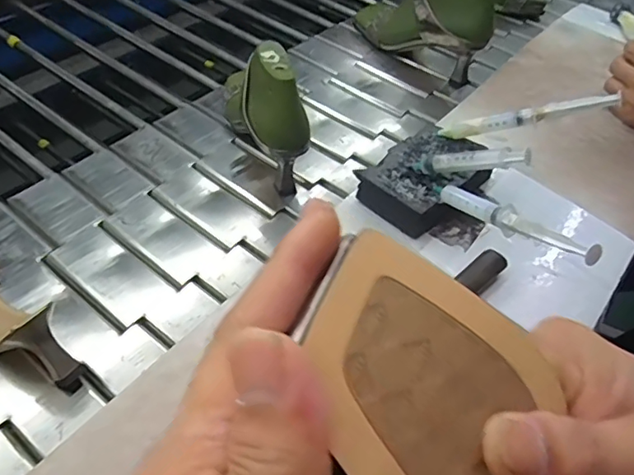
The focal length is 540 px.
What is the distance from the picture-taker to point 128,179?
2.028 feet

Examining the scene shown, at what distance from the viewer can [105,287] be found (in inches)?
20.34

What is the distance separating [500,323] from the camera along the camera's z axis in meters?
0.179

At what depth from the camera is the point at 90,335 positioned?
19.17 inches

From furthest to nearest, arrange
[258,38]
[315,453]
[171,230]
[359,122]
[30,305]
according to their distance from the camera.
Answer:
1. [258,38]
2. [359,122]
3. [171,230]
4. [30,305]
5. [315,453]

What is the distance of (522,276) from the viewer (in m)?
0.480

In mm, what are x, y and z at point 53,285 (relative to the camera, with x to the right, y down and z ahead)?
(-247, 45, 517)

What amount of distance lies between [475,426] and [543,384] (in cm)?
3.3

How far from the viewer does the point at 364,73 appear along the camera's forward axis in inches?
32.08

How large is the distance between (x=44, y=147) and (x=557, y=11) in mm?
959

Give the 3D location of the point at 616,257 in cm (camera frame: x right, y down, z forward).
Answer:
(28.3, 1.9, 50.5)

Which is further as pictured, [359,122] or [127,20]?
[127,20]

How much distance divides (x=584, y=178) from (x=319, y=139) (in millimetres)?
313

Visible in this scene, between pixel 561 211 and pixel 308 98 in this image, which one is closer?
pixel 561 211

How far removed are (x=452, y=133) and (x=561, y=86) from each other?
230 mm

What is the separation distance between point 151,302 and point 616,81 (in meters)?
0.596

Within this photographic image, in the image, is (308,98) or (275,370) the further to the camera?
(308,98)

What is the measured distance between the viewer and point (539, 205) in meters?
0.554

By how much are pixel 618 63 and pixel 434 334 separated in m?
0.644

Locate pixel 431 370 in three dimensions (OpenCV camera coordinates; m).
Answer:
(0.035, 0.041, 0.164)

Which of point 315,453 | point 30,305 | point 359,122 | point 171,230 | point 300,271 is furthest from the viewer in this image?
point 359,122

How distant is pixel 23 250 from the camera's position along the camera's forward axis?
0.542m

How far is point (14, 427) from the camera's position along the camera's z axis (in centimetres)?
42.6
